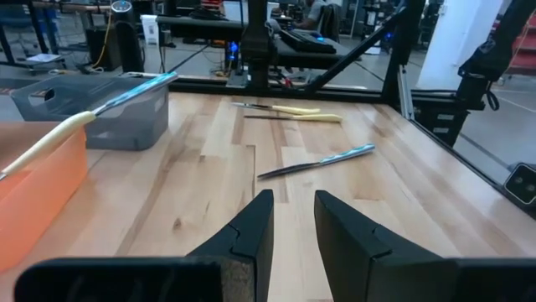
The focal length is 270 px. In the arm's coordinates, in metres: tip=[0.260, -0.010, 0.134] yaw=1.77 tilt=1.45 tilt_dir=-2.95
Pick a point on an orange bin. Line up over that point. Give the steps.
Orange bin: at (38, 190)
Going straight down, the gripper lands: below the picture
Offset right in the picture ≈ -0.225 m
Offset up in the picture ≈ 0.123 m
Picture right, in the arm's axes = (cos(yaw), sin(yaw)) = (cos(1.77), sin(1.77)) = (-0.198, 0.980)
Picture up, in the arm's axes = (-sin(yaw), cos(yaw)) = (-0.980, -0.198)
Move = offset right · picture right + offset up · picture up = -0.225 · (-0.198, 0.980) + 0.123 · (-0.980, -0.198) = (-0.076, -0.245) m
Goal = tip + move = (0.260, -0.010) + (-0.076, -0.245) = (0.184, -0.255) m
Distance to move = √((-0.076)² + (-0.245)²) = 0.257 m
Lined up to begin with (within 0.02 m)? 0.257 ≥ 0.02, so no
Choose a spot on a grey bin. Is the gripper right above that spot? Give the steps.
Grey bin: at (129, 127)
Going straight down, the gripper lands: below the picture
Offset right in the picture ≈ -0.218 m
Offset up in the picture ≈ 0.295 m
Picture right, in the arm's axes = (cos(yaw), sin(yaw)) = (cos(1.77), sin(1.77)) = (-0.198, 0.980)
Picture up, in the arm's axes = (-sin(yaw), cos(yaw)) = (-0.980, -0.198)
Move = offset right · picture right + offset up · picture up = -0.218 · (-0.198, 0.980) + 0.295 · (-0.980, -0.198) = (-0.246, -0.272) m
Goal = tip + move = (0.260, -0.010) + (-0.246, -0.272) = (0.014, -0.282) m
Distance to move = √((-0.246)² + (-0.272)²) = 0.367 m
Lined up (within 0.02 m)? 0.367 ≥ 0.02, so no
